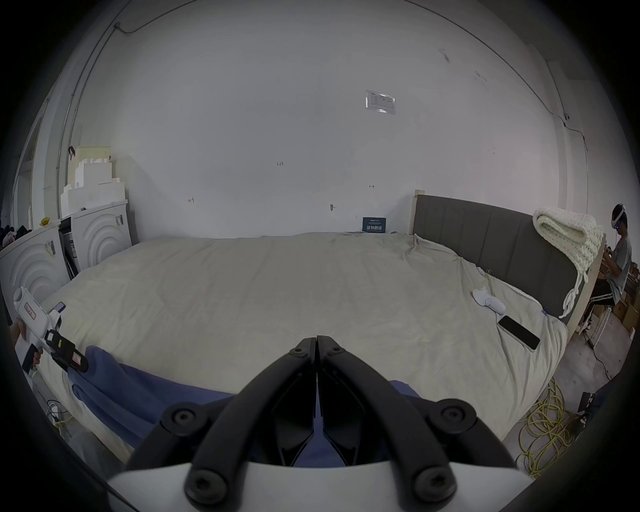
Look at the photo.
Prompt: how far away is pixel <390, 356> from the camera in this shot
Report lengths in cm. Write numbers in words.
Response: Thirty-two centimetres.

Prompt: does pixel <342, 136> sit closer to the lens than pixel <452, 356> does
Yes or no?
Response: No.

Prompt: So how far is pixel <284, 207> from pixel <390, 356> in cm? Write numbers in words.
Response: One hundred seven centimetres.

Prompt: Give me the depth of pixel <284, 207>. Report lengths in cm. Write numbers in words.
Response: One hundred nineteen centimetres.

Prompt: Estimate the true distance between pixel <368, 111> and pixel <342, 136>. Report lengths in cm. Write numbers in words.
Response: Twenty-eight centimetres.

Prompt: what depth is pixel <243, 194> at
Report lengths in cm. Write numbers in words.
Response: One hundred thirteen centimetres.

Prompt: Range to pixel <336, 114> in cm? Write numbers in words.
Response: One hundred one centimetres.

